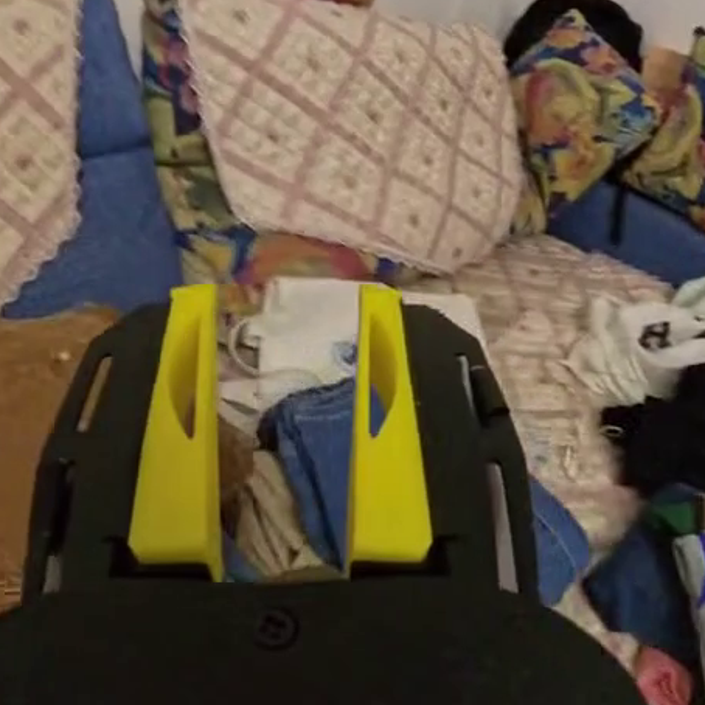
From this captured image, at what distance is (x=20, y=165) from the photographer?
0.466 metres

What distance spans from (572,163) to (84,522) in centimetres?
120.3

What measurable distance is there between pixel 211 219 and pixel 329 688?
72.0 centimetres

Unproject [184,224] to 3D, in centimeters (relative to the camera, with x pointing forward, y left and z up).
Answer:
(67.2, 28.3, 21.3)

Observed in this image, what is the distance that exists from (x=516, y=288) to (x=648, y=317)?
1.009ft

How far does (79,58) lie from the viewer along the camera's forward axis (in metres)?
0.484

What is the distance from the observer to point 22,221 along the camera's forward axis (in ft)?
1.596

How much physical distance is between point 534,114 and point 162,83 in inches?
35.88

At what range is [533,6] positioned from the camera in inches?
41.72

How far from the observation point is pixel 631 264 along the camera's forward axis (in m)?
1.048

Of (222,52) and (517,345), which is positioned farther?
(517,345)

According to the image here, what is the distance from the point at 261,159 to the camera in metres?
0.663

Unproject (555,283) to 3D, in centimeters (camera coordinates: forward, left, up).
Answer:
(97.0, -48.4, 15.3)

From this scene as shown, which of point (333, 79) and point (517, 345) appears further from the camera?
point (517, 345)

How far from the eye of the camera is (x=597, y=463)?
2.152ft

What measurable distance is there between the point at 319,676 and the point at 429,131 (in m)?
0.923

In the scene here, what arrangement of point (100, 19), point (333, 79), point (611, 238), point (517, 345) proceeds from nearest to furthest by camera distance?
point (100, 19)
point (333, 79)
point (517, 345)
point (611, 238)

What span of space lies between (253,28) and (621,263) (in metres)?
1.075

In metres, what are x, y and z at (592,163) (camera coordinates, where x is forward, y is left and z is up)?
(0.958, -0.627, 0.459)

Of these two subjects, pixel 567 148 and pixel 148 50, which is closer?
pixel 148 50

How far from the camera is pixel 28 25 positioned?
1.366 feet

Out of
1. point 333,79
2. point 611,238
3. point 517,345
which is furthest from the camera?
point 611,238

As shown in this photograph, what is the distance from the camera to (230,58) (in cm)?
59.4
